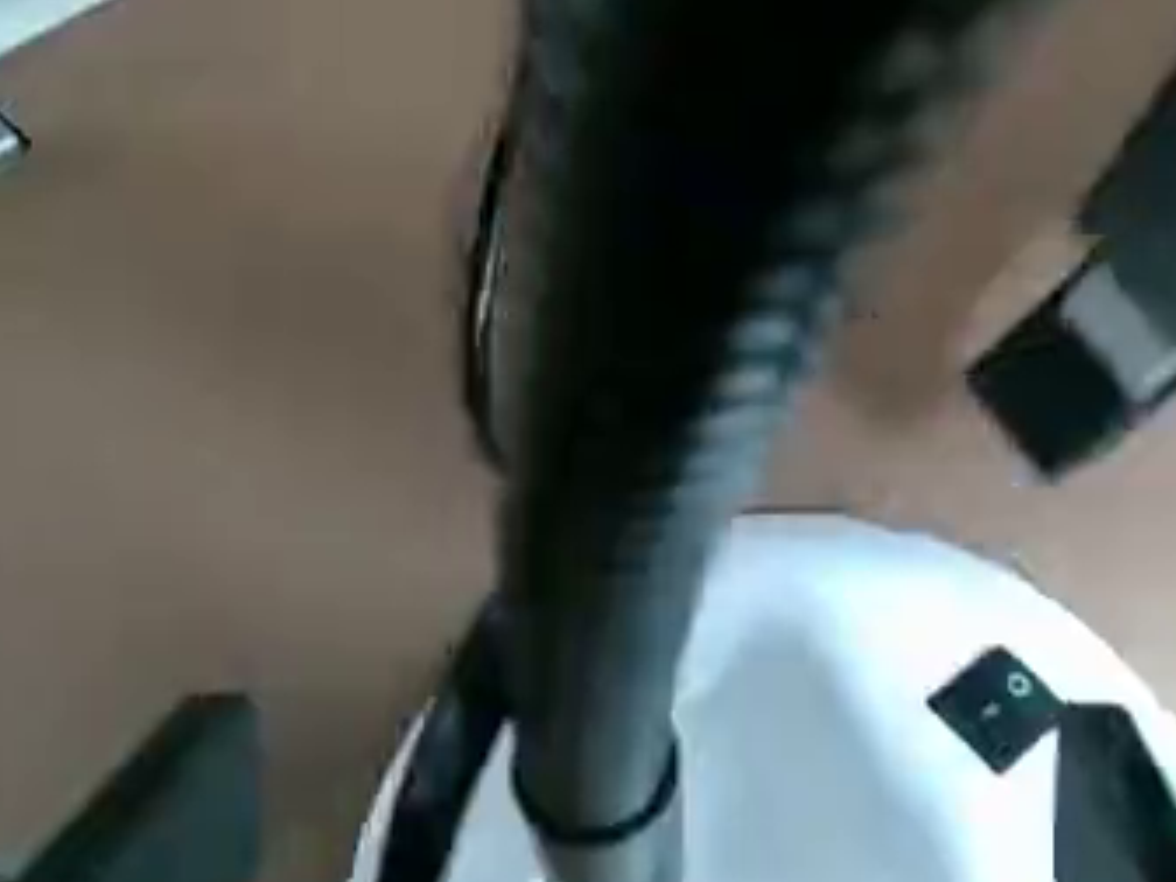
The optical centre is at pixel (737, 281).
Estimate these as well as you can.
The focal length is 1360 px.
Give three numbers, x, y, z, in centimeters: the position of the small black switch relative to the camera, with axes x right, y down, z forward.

(4.1, 7.0, 22.1)

